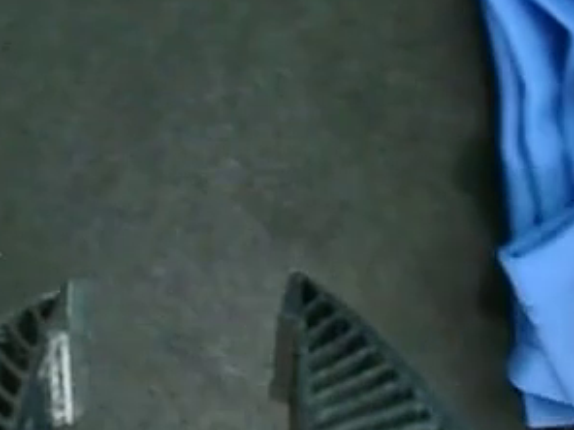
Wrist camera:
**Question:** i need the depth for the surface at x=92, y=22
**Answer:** Roughly 0.20 metres from the viewpoint.

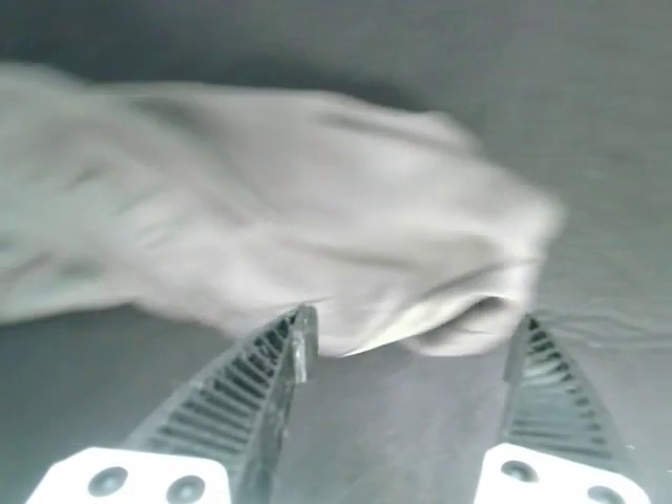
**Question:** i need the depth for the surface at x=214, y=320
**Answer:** Roughly 0.20 metres from the viewpoint.

